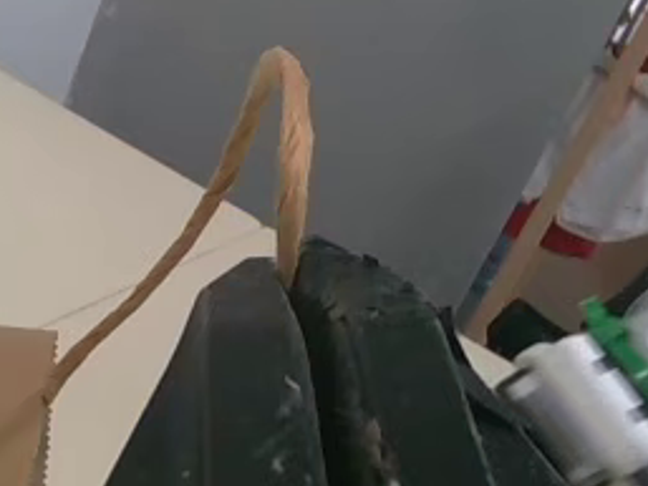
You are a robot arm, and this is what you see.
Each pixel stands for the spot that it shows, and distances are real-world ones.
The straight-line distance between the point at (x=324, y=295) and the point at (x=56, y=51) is 97.5 cm.
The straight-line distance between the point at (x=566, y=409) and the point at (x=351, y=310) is 30.4 cm.
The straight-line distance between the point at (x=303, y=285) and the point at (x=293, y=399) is 1.9 cm.
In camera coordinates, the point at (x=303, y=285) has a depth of 8.5 cm.
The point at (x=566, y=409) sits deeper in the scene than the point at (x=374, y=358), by 29.4 cm.
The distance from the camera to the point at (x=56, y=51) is 99.4 cm.
